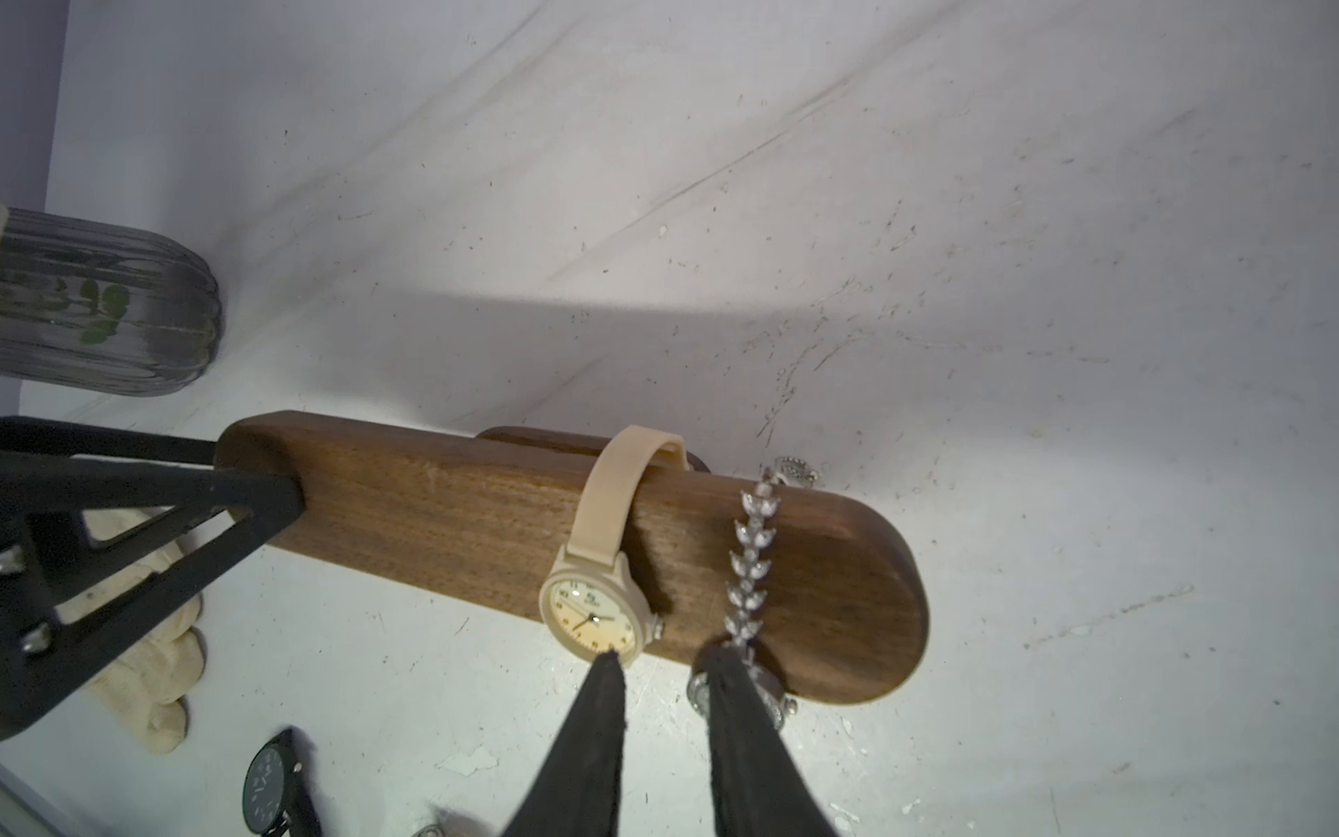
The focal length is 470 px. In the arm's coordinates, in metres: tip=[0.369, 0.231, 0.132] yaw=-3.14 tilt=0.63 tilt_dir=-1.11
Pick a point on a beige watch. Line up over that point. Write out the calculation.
Beige watch: at (590, 612)
Spot straight below the gripper: (699, 624)
Offset right in the picture ≈ -0.029 m
Offset up in the picture ≈ 0.002 m
Picture right, in the arm's axes = (cos(yaw), sin(yaw)) = (cos(-3.14), sin(-3.14)) = (-1.000, -0.002)
Picture up, in the arm's axes = (-sin(yaw), cos(yaw)) = (0.002, -1.000)
Move = offset right × picture right + offset up × picture up = -0.029 × (-1.000, -0.002) + 0.002 × (0.002, -1.000) = (0.029, -0.002) m
Target = tip + move = (0.369, 0.231) + (0.029, -0.002) = (0.398, 0.229) m
Length of the move = √(0.029² + (-0.002)²) = 0.029 m
Lined up to begin with (within 0.02 m)? 0.029 ≥ 0.02, so no
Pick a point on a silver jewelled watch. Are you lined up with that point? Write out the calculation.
Silver jewelled watch: at (750, 572)
Spot straight below the gripper: (699, 624)
Offset right in the picture ≈ 0.014 m
Offset up in the picture ≈ 0.016 m
Picture right, in the arm's axes = (cos(yaw), sin(yaw)) = (cos(-3.14), sin(-3.14)) = (-1.000, -0.002)
Picture up, in the arm's axes = (-sin(yaw), cos(yaw)) = (0.002, -1.000)
Move = offset right × picture right + offset up × picture up = 0.014 × (-1.000, -0.002) + 0.016 × (0.002, -1.000) = (-0.014, -0.016) m
Target = tip + move = (0.369, 0.231) + (-0.014, -0.016) = (0.355, 0.215) m
Length of the move = √((-0.014)² + (-0.016)²) = 0.021 m
Lined up (within 0.02 m)? 0.021 ≥ 0.02, so no
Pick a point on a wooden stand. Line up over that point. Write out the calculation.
Wooden stand: at (449, 522)
Spot straight below the gripper: (699, 624)
Offset right in the picture ≈ -0.082 m
Offset up in the picture ≈ 0.021 m
Picture right, in the arm's axes = (cos(yaw), sin(yaw)) = (cos(-3.14), sin(-3.14)) = (-1.000, -0.002)
Picture up, in the arm's axes = (-sin(yaw), cos(yaw)) = (0.002, -1.000)
Move = offset right × picture right + offset up × picture up = -0.082 × (-1.000, -0.002) + 0.021 × (0.002, -1.000) = (0.082, -0.021) m
Target = tip + move = (0.369, 0.231) + (0.082, -0.021) = (0.451, 0.210) m
Length of the move = √(0.082² + (-0.021)²) = 0.085 m
Lined up to begin with (within 0.02 m)? 0.085 ≥ 0.02, so no
